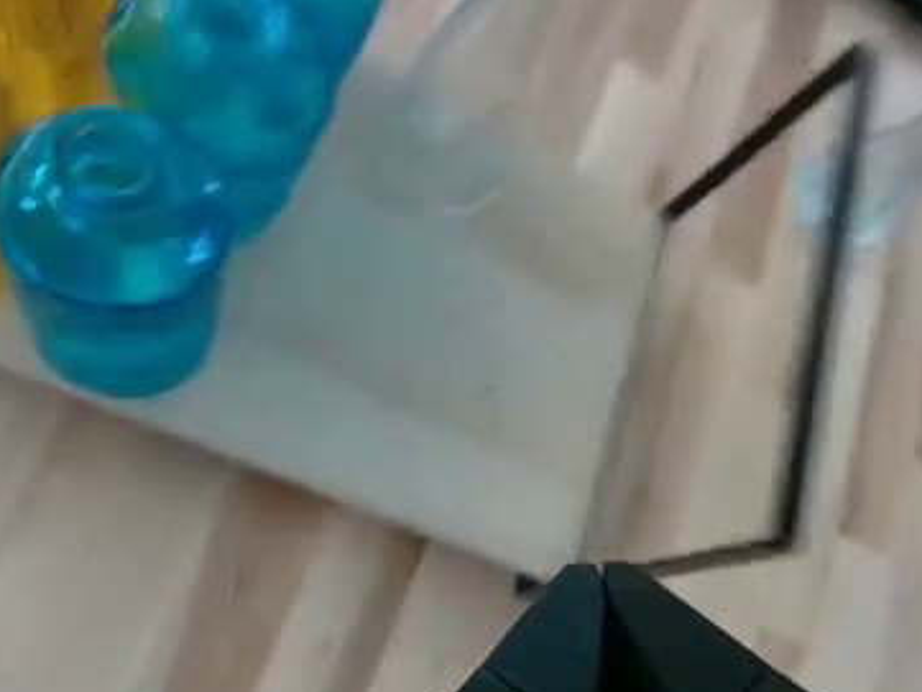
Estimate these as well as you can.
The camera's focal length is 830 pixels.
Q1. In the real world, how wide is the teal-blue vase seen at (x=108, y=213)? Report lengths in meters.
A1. 0.062

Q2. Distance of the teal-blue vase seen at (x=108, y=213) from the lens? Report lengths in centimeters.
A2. 21.6

